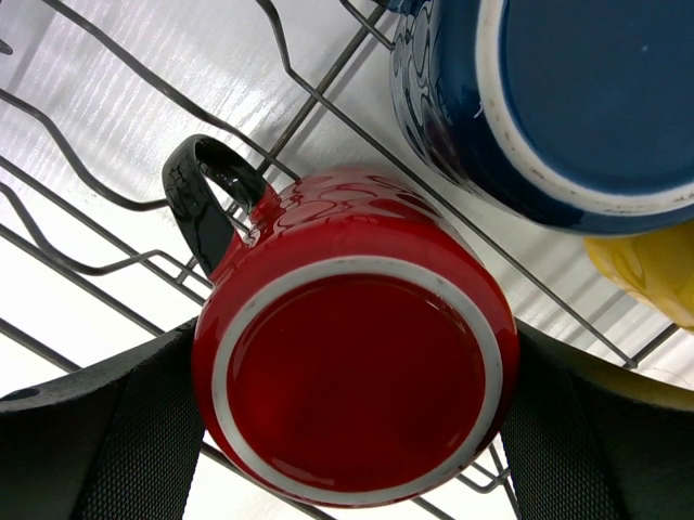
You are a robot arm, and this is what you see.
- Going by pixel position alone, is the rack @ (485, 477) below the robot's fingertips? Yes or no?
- Yes.
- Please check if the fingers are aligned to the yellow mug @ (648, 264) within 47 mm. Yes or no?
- no
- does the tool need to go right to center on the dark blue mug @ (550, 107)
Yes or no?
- yes
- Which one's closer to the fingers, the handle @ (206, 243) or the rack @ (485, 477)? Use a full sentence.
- From the fingertips, the nearer of the handle @ (206, 243) and the rack is the handle.
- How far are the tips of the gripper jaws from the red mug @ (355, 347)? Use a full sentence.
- The separation between the fingertips and the red mug @ (355, 347) measures 48 mm.
